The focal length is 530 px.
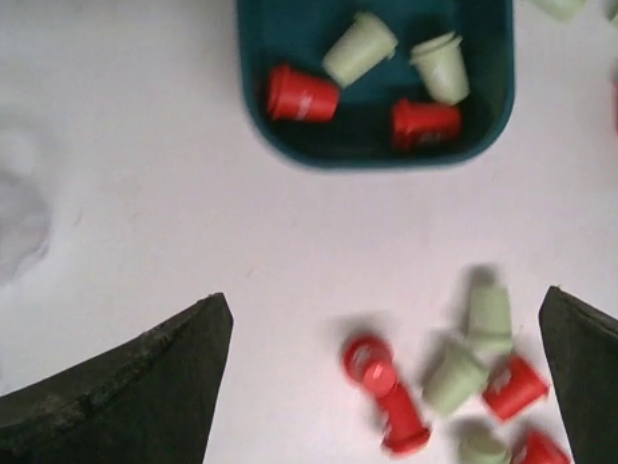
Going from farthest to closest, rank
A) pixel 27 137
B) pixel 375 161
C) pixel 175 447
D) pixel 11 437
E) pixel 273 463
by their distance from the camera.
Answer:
pixel 273 463, pixel 27 137, pixel 375 161, pixel 175 447, pixel 11 437

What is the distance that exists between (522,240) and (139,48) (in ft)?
0.99

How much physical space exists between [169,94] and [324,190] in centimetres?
12.3

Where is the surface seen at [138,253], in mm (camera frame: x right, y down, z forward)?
(-114, 14, 364)

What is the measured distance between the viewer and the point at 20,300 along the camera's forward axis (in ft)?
1.19

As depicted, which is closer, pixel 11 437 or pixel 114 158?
pixel 11 437

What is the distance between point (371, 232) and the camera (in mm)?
374

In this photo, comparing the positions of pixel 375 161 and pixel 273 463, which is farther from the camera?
pixel 273 463

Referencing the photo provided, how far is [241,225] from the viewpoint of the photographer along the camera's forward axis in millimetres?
367

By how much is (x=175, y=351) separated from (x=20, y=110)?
308mm

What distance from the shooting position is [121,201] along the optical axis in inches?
14.21

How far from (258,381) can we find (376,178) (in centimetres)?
16.6

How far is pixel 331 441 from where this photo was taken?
383 mm

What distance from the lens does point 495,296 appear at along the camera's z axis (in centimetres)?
35.9

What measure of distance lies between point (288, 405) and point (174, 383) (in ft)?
0.94

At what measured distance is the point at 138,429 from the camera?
0.09 metres

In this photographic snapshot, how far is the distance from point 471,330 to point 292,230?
14.5cm

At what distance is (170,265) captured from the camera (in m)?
0.37

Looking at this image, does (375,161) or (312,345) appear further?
(312,345)

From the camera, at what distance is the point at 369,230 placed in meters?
0.37

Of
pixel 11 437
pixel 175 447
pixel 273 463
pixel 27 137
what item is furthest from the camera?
pixel 273 463

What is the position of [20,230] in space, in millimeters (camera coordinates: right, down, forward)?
(-188, -1, 358)

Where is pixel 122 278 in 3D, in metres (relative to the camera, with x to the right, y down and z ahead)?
(-0.125, 0.031, 0.365)
